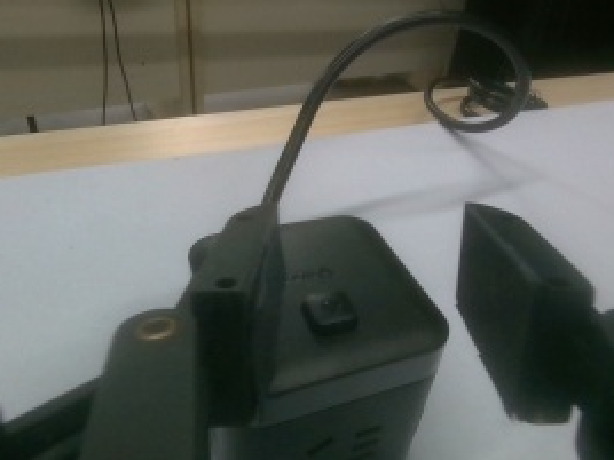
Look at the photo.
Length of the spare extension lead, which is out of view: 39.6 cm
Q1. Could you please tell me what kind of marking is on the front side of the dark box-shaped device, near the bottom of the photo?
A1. Short slanted lines or slots

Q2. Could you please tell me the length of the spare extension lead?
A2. The spare extension lead is 39.6 cm long.

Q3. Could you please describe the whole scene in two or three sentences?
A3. Two black gripper fingers are positioned around a dark device with rounded corners on a pale tabletop. A thick dark cable arches up behind the device and loops near the far edge, which has a light wood-coloured strip. Beyond it are beige panels with thin cables hanging in front and a dark area at the upper right.

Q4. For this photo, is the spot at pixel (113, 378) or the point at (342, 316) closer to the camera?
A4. Of the spot at pixel (113, 378) and the point at (342, 316), nearest the camera position is the spot at pixel (113, 378).

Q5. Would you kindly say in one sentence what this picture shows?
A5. A dark, box-shaped device with a button on top sits on a pale surface between two black gripper fingers, with a thick cable curving behind it.

